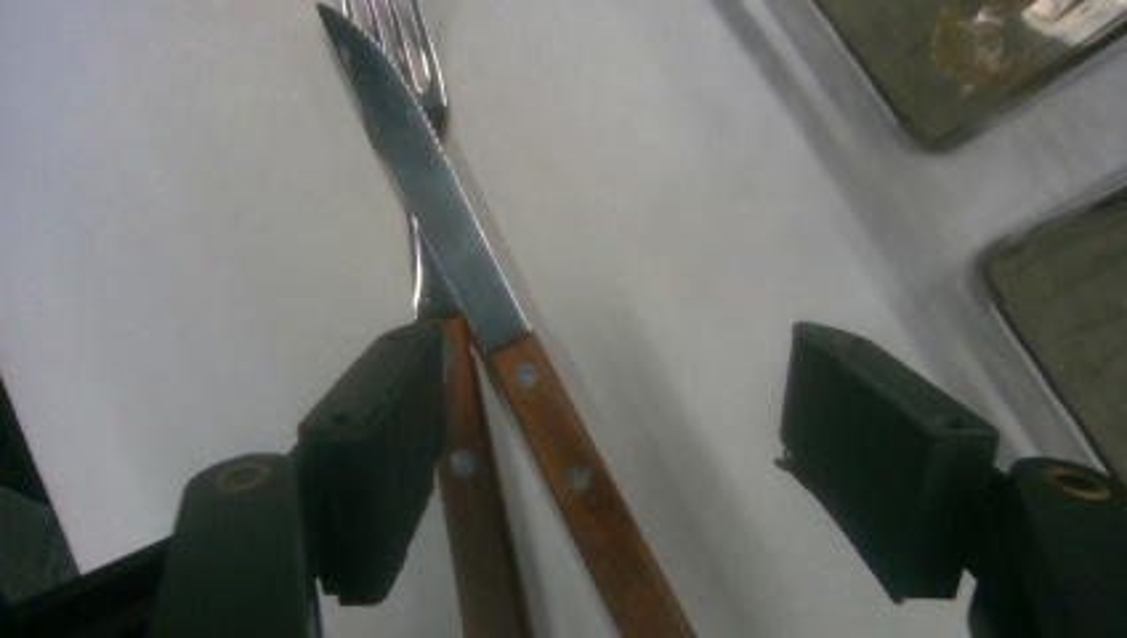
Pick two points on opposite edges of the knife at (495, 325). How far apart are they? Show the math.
Physical size ≈ 1.4 cm
Edge pixels: (474, 336), (521, 312)
Size in pixels = √((521 − 474)² + (336 − 312)²) = 53 px
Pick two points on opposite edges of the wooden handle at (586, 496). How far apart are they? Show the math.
Physical size ≈ 1.4 cm
Edge pixels: (560, 510), (612, 483)
Size in pixels = √((612 − 560)² + (510 − 483)²) = 59 px
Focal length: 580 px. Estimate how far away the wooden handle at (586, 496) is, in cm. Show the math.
Depth = focal length × physical size / size in pixels = 580 × 1.4 / 59 = 13.8 cm
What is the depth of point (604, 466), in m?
0.143
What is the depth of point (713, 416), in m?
0.150
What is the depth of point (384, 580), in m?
0.073
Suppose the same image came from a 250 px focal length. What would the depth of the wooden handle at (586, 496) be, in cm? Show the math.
Depth = focal length × physical size / size in pixels = 250 × 1.4 / 59 = 5.9 cm
